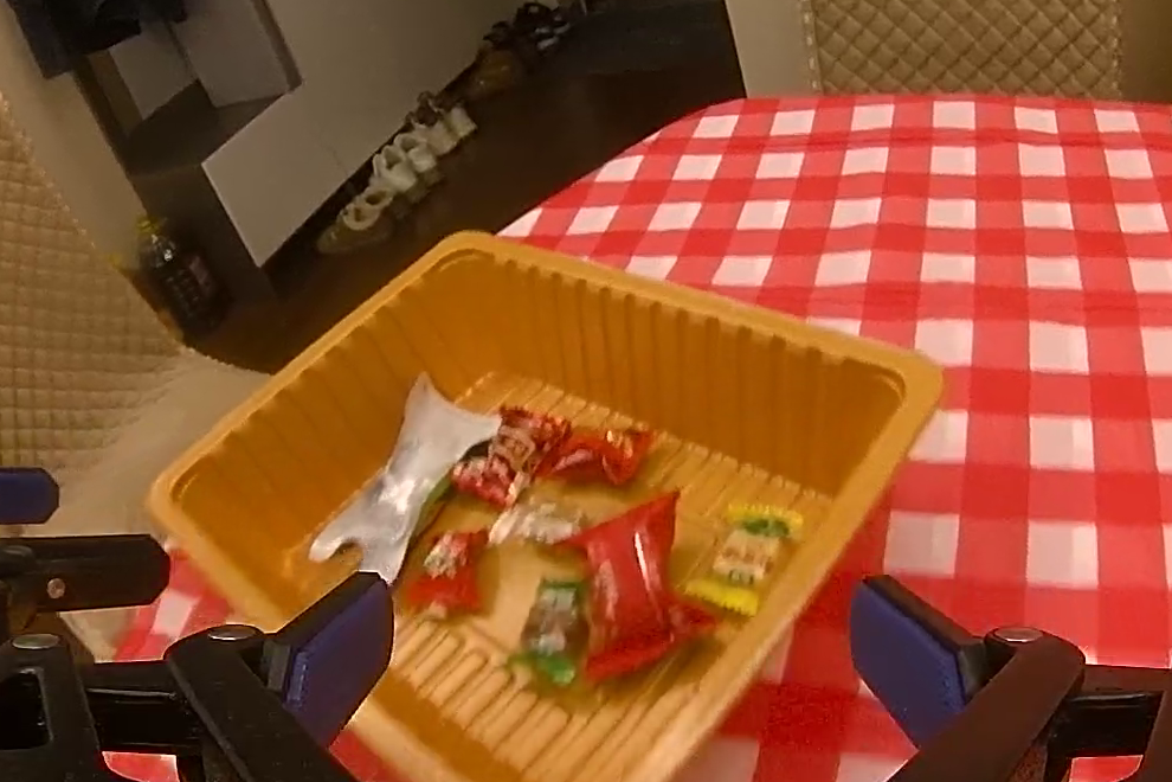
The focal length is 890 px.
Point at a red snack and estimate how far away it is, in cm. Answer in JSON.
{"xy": [639, 617], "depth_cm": 29.5}
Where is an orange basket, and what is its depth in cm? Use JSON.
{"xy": [765, 408], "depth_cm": 34.6}
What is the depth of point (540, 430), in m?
0.397
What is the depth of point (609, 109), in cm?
245.6
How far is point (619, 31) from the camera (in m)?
2.896
